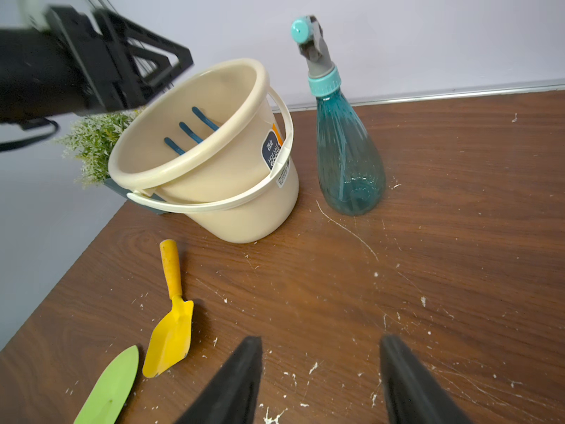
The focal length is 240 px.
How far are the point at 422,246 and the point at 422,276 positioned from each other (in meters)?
0.04

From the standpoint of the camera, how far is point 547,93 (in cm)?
33.1

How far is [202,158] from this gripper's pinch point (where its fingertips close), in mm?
208

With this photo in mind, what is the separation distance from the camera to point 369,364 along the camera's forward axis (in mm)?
238

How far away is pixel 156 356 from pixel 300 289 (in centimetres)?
21.4

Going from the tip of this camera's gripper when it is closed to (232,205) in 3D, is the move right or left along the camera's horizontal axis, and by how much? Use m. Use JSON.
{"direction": "left", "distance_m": 0.070}

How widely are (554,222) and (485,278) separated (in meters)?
0.10

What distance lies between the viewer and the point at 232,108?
0.40 meters

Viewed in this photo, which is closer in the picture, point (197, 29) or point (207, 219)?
point (207, 219)

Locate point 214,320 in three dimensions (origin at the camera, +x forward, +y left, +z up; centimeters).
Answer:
(35.0, 9.4, -14.5)

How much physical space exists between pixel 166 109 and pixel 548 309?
531 millimetres

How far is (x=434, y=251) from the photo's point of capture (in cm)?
27.1

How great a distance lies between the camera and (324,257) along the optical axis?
331 mm

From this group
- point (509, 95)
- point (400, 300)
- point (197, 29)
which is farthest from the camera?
point (197, 29)

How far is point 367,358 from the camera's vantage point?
0.24 meters

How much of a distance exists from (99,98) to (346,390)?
33.6 centimetres

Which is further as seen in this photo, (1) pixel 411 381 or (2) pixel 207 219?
(2) pixel 207 219

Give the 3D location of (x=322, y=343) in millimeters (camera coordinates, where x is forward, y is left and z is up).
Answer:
(269, -47, -142)

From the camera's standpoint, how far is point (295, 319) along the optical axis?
0.30 metres

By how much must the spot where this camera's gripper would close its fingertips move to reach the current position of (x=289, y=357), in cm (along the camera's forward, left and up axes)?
(18.3, 0.3, -10.8)

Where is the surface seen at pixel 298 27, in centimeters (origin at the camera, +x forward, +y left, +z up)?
(17.5, -1.2, 12.7)

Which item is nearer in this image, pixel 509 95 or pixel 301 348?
pixel 301 348

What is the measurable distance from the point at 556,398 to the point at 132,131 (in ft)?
1.78

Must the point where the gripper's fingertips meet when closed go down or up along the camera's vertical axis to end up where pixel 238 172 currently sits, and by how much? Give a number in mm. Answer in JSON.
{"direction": "up", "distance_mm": 94}

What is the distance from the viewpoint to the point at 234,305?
0.35 m

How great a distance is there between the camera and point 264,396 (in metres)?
0.27

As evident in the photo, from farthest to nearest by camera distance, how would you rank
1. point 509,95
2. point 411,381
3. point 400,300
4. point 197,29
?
point 197,29
point 509,95
point 400,300
point 411,381
